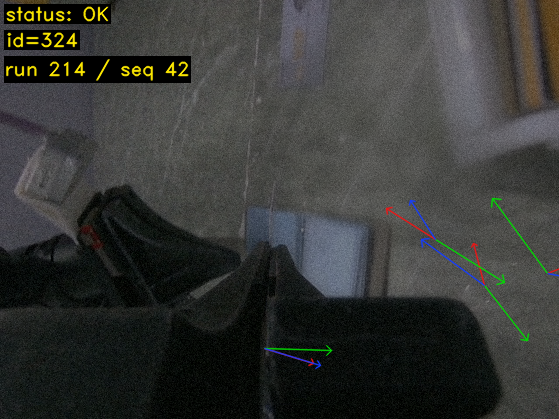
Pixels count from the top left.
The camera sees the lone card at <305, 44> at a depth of 30 centimetres.
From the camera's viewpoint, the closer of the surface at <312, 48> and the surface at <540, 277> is the surface at <540, 277>.
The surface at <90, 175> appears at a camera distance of 73 centimetres.
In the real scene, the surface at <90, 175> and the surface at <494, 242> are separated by 76 centimetres, point to point.
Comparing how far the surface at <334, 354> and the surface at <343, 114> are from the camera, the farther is the surface at <343, 114>.
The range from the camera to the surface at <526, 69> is 18 centimetres.
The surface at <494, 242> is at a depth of 21 centimetres.
